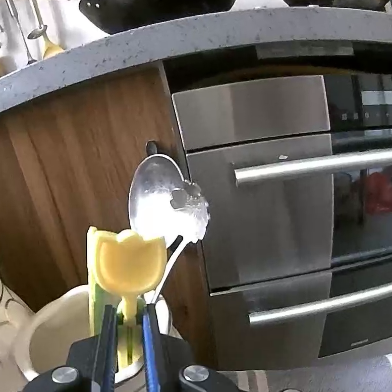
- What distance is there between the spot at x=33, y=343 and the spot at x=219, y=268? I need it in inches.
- about 13 in
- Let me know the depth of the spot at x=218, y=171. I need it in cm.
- about 40 cm
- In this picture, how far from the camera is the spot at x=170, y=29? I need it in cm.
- about 31 cm
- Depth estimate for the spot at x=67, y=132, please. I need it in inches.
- about 15 in
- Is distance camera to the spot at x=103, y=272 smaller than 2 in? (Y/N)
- N
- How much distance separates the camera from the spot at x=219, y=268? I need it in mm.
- about 448 mm
